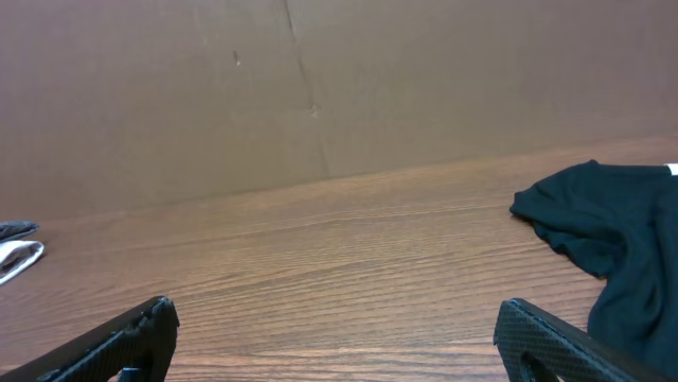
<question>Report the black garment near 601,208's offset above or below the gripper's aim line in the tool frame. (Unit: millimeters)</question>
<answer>Down by 105 millimetres</answer>
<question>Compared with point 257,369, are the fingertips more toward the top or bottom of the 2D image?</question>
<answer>Top</answer>
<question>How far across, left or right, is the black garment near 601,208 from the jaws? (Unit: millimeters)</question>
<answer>Right by 293 millimetres</answer>
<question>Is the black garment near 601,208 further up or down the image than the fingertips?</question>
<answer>Up</answer>
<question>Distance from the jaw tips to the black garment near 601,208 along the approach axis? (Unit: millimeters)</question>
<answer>265 millimetres</answer>
